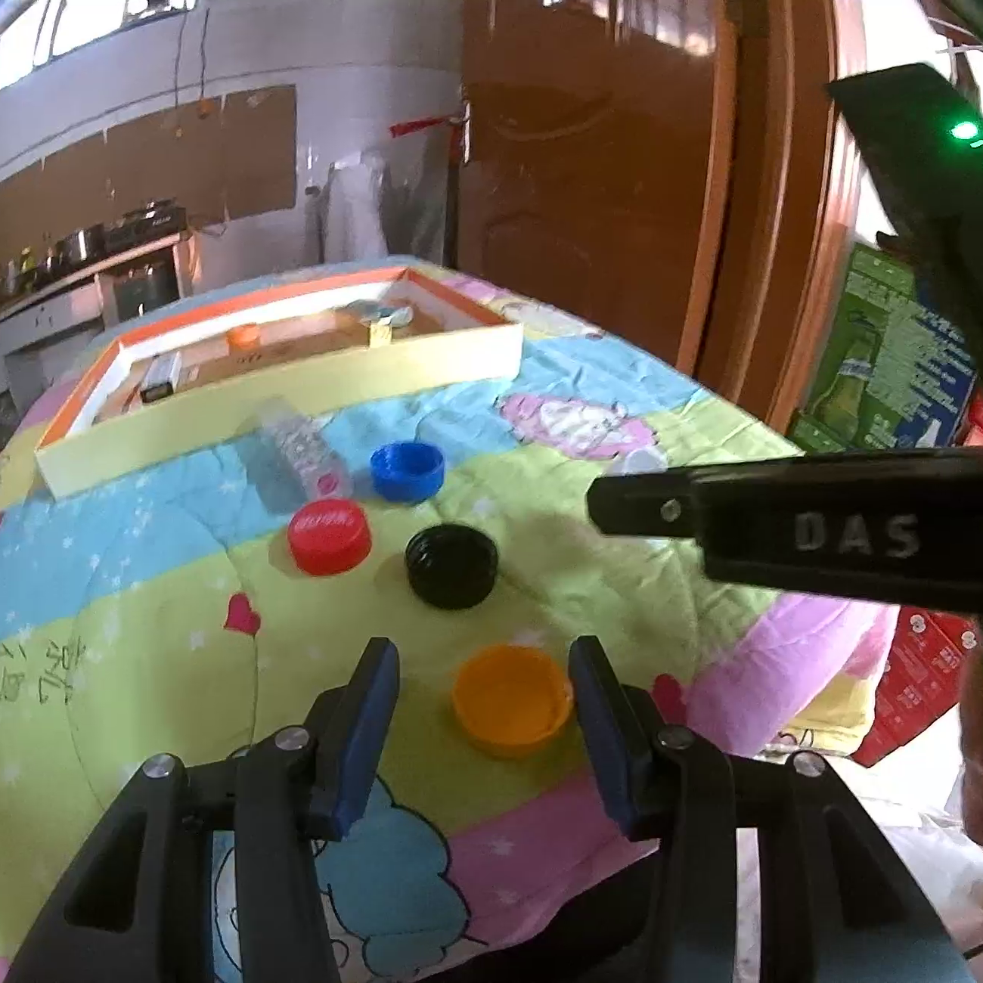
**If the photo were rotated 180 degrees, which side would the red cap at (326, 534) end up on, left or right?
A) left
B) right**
B

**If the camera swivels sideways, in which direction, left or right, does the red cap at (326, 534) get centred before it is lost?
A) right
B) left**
B

